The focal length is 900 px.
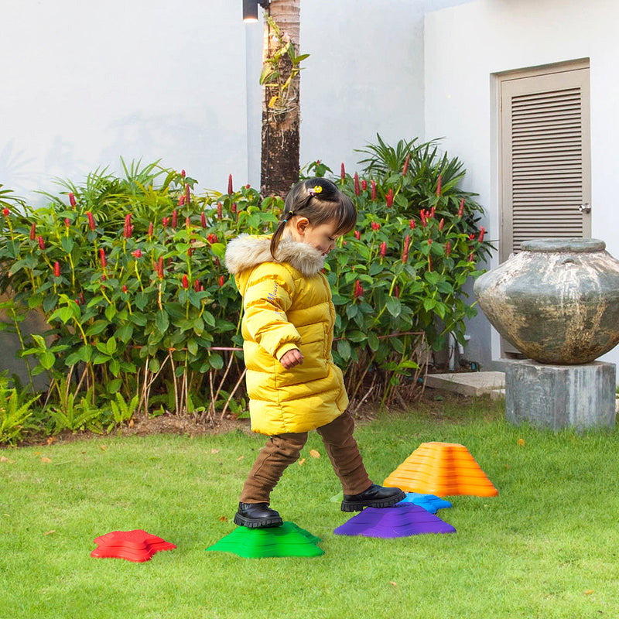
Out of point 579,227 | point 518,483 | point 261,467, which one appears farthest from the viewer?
point 579,227

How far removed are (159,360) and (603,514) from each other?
310 cm

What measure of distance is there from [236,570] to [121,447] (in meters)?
2.18

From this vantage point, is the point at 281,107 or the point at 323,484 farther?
the point at 281,107

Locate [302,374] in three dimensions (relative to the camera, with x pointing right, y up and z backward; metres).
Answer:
(-0.03, -0.26, -3.58)

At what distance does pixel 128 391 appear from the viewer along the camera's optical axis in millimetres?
5992

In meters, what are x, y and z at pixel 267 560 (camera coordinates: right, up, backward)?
(-0.16, -0.95, -3.42)

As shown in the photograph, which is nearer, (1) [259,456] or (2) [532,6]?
(1) [259,456]

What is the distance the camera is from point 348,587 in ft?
10.3

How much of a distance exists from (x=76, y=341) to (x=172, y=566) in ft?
9.04

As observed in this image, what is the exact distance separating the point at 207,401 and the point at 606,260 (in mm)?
2719

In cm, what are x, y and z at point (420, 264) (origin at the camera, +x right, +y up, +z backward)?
(75, 31, -609)

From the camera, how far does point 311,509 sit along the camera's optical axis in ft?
13.4

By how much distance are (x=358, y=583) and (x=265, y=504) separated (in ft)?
1.90

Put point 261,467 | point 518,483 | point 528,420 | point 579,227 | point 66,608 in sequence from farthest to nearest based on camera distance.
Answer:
point 579,227 > point 528,420 > point 518,483 > point 261,467 > point 66,608

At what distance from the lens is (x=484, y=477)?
4.33 meters

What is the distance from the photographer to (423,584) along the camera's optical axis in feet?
10.3

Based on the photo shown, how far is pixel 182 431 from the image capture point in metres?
5.73

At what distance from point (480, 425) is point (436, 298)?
910mm

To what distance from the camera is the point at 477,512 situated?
398 cm

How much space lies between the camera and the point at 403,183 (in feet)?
23.9

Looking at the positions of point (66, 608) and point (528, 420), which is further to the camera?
point (528, 420)

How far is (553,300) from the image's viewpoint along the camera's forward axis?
527 centimetres
